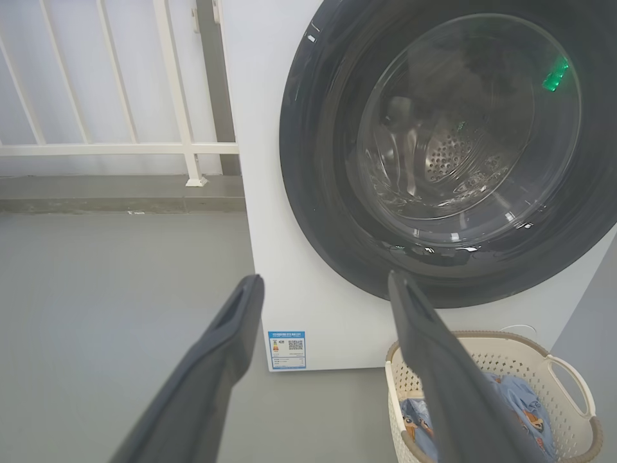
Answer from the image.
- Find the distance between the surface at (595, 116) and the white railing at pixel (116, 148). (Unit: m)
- Roughly 1.283 m.
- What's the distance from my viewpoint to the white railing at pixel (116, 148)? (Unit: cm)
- Depth: 112.9 cm.
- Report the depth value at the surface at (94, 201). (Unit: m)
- Around 1.190 m.
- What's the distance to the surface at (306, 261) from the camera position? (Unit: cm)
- 47.4 cm.
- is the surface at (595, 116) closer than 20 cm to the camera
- no
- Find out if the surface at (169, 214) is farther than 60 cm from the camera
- yes
